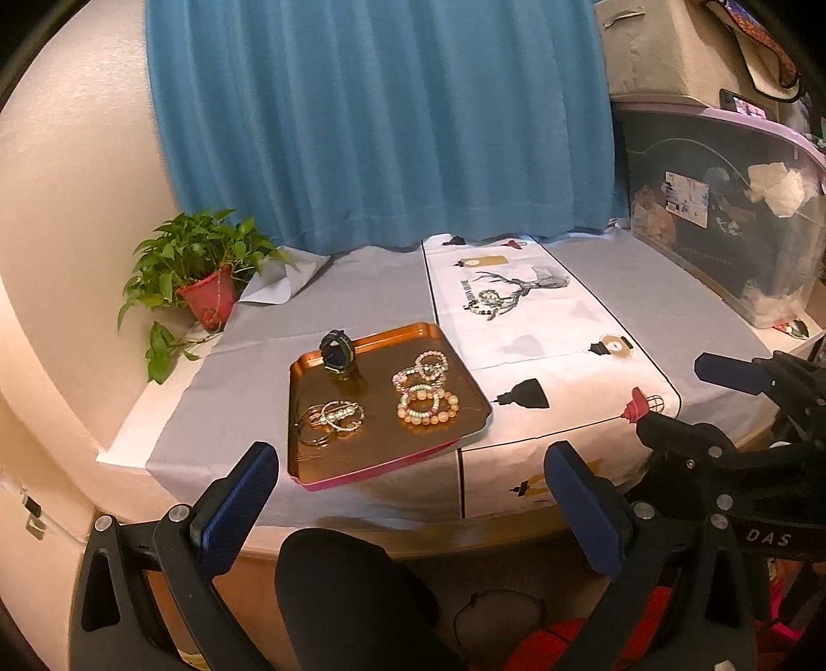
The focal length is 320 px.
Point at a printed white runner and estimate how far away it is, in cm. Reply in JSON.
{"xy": [522, 330], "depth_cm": 49.8}
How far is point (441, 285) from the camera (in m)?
0.67
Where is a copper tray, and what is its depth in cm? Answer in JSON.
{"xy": [376, 443], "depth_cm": 36.8}
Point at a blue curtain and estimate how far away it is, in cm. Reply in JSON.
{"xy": [382, 123], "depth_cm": 62.8}
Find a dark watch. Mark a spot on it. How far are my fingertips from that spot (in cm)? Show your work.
Where the fingertips would meet: pixel (410, 433), depth ≈ 13.1 cm
Dark watch: pixel (337, 355), depth ≈ 47.0 cm
Ahead = object depth - fingertip depth = 47.0 - 13.1 = 33.9 cm
Right of the fingertips ≈ -11.0 cm
Down from the fingertips ≈ -2.6 cm
Distance = √(ahead² + right² + down²) = √(33.9² + (-11.0)² + (-2.6)²) = 35.7 cm
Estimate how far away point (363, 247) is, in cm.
89.9
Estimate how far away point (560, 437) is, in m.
0.33
